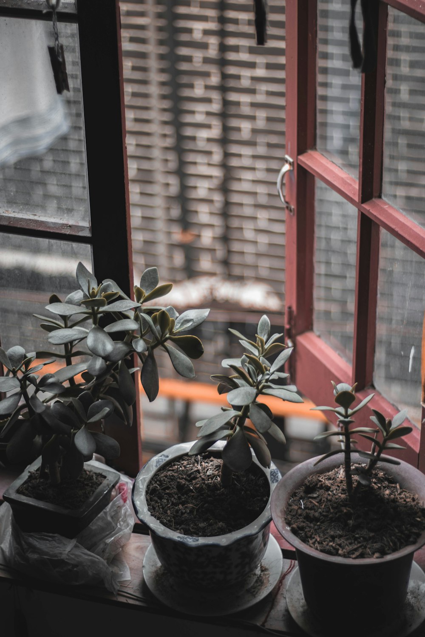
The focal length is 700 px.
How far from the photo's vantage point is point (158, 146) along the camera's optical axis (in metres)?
3.95

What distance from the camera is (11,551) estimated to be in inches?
60.4

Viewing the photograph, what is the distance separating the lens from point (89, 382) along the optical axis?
1.43m

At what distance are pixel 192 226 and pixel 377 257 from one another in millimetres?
2570

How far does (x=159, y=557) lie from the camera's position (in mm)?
1388

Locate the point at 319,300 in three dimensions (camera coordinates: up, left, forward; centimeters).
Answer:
(5, -30, 197)

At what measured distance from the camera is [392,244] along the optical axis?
154 centimetres

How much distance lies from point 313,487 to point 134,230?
297 cm

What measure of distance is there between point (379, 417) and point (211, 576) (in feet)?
1.46

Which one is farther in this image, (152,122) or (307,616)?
(152,122)

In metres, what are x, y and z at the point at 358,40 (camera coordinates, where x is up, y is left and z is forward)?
(0.52, -0.27, 1.33)

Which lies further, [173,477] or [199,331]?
[199,331]

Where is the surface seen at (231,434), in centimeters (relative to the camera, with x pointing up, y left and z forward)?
(-21, -4, 129)

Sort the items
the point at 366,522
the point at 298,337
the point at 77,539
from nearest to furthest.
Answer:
1. the point at 366,522
2. the point at 77,539
3. the point at 298,337

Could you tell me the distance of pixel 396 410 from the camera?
5.30ft

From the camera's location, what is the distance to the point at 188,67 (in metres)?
3.77

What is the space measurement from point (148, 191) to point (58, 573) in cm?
286

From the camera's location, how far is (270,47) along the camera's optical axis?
359cm

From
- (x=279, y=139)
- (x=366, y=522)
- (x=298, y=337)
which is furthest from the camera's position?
(x=279, y=139)

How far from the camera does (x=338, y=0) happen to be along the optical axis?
161 cm

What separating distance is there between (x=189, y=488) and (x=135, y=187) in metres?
2.90

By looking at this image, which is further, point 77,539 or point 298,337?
point 298,337

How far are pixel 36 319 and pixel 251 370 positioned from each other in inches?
24.4
